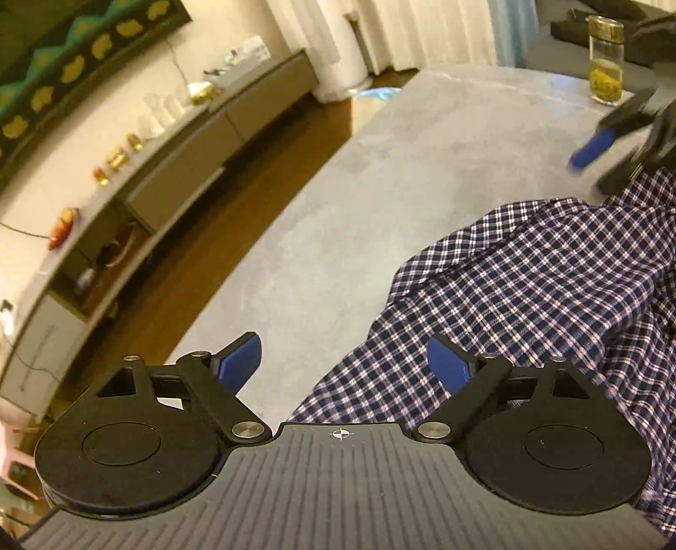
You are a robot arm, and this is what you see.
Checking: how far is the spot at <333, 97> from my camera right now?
Looks like 64.3in.
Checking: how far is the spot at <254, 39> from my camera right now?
Looks like 52.3in.
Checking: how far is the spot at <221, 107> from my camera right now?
Looks like 46.5in.
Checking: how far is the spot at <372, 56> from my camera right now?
Looks like 57.6in.
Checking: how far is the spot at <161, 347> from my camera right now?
Looks like 41.0in.
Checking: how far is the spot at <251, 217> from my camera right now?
Looks like 50.0in.
